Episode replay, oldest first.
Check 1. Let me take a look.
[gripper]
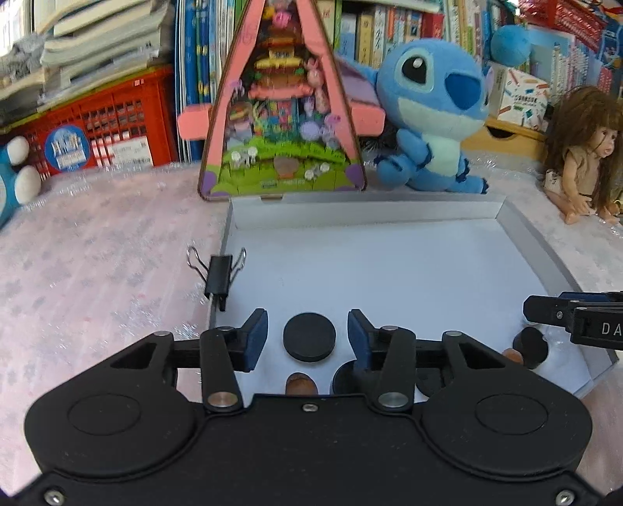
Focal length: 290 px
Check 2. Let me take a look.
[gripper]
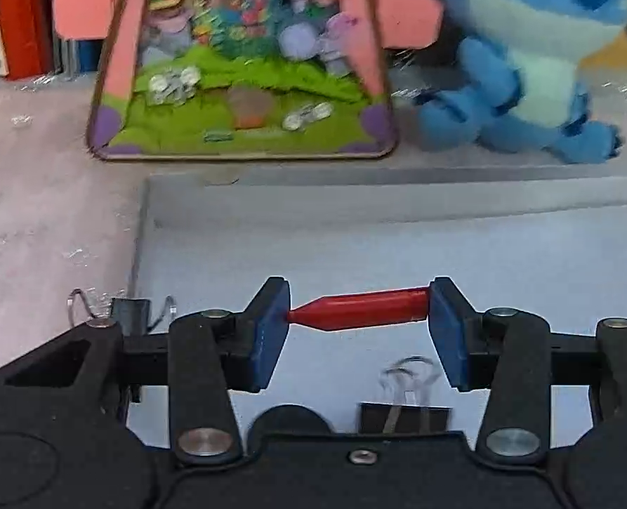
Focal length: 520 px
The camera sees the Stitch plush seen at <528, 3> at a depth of 243 mm.
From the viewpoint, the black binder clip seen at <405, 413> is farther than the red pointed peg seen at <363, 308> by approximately 42 mm.
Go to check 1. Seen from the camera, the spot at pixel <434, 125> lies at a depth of 273 mm.
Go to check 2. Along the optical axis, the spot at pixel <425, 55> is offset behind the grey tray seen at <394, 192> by 47 mm.
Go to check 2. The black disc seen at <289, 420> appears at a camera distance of 187 mm.
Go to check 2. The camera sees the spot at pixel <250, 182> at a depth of 248 mm.
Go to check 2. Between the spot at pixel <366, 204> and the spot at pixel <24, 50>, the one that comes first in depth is the spot at pixel <366, 204>.
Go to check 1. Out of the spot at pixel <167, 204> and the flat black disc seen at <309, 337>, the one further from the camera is the spot at pixel <167, 204>.
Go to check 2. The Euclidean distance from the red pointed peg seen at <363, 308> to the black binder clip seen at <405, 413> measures 64 mm.
